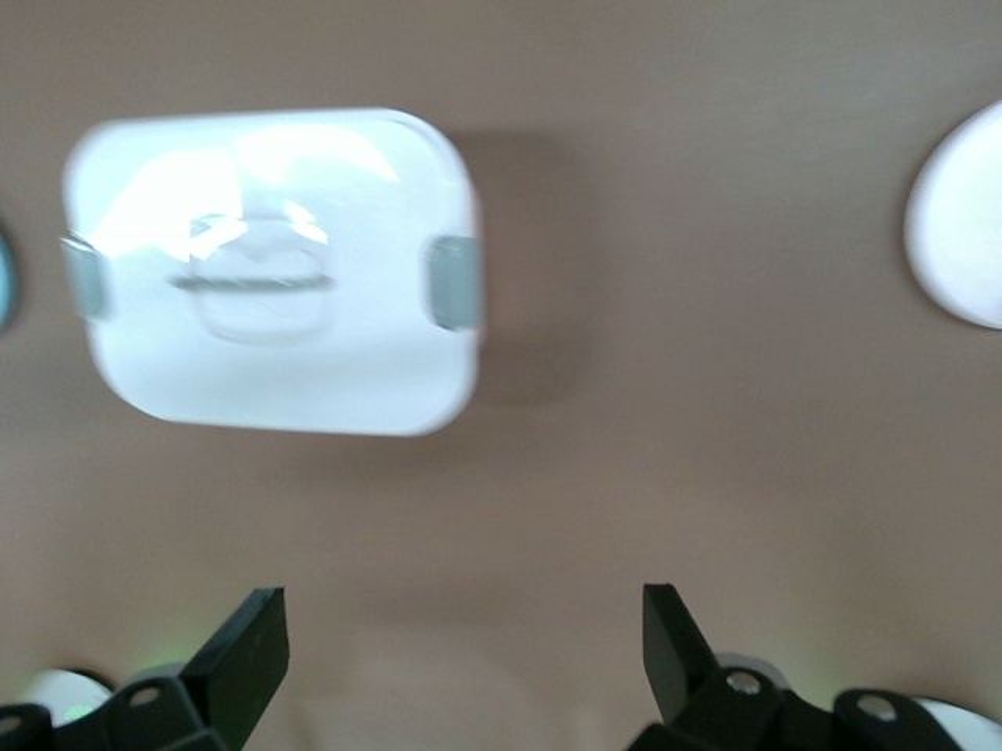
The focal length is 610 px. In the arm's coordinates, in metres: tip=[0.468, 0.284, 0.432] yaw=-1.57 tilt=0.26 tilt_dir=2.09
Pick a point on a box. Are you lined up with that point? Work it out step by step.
Box: pixel (273, 266)
Where the gripper would land: (592, 332)
Error right in the image ~ -0.237 m
Error up in the image ~ 0.069 m
Image right, in the arm's axes = (cos(yaw), sin(yaw)) = (cos(-1.57), sin(-1.57)) = (0.001, -1.000)
Image up, in the arm's axes = (-sin(yaw), cos(yaw)) = (1.000, 0.001)
Move = error right * image right + error up * image up = -0.237 * (0.001, -1.000) + 0.069 * (1.000, 0.001) = (0.069, 0.237) m
Target = tip + move = (0.468, 0.284) + (0.069, 0.237) = (0.537, 0.521) m
Length of the move = sqrt(0.069**2 + 0.237**2) = 0.247 m
Lined up (within 0.02 m)? 0.247 >= 0.02, so no
